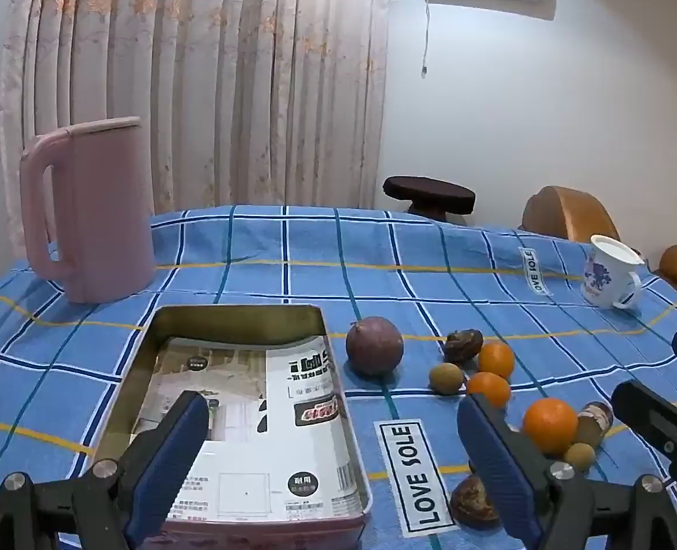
Looking at this photo, would you say the spot at column 43, row 196 is nearer to the camera than the pink jug at pixel column 93, row 210? (Y/N)
Y
What is the distance between the camera and the rectangular tin tray at pixel column 143, row 352?
0.8 feet
How far into the scene is the spot at column 380, row 119, counting from the camera?
8.2 feet
The purple passion fruit at pixel column 374, row 346 is how far from the camera?
0.9 feet
Length of the straight line joining the pink jug at pixel column 93, row 210 and the purple passion fruit at pixel column 374, row 346?
1.1 feet
Tell me how far into the scene the spot at column 500, row 159 sits, measured from the camera.
7.9 feet
In this picture, how far from the camera is the spot at column 306, row 56?
5.2 feet
